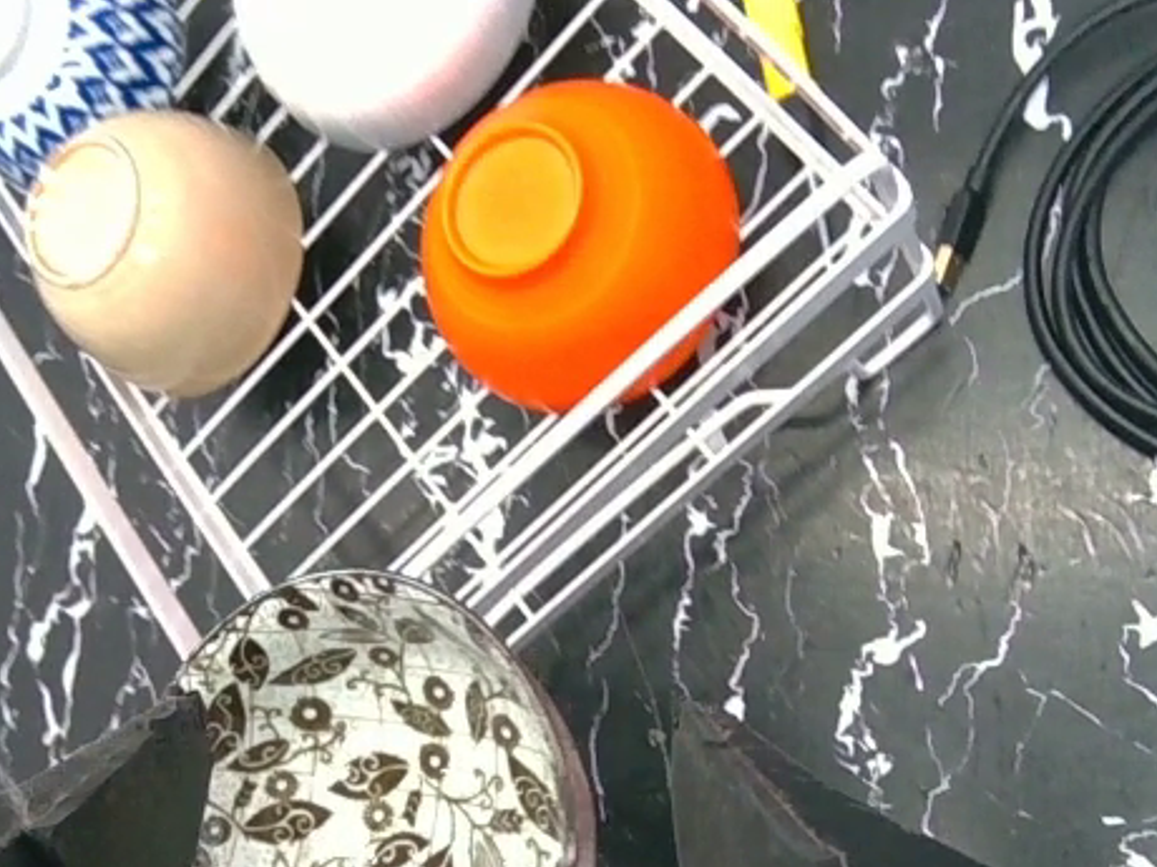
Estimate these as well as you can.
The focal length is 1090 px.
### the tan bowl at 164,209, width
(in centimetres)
Around 10.5 cm

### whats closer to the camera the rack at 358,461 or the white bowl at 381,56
The white bowl

